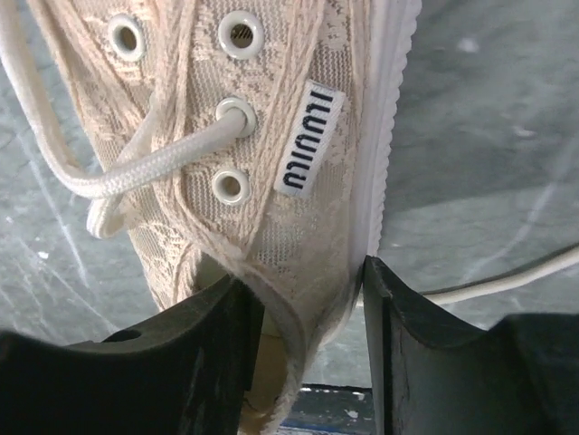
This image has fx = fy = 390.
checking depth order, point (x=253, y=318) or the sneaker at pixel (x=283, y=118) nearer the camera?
sneaker at pixel (x=283, y=118)
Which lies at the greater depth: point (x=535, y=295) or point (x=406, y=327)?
point (x=535, y=295)
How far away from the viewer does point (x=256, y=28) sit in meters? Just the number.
0.089
